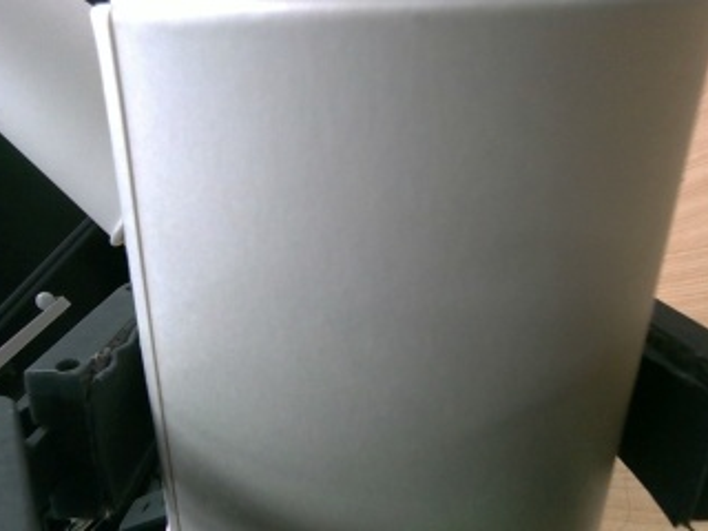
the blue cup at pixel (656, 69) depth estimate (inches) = Blue cup not found
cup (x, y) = (394, 275)
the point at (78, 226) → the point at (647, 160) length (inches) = 56.9
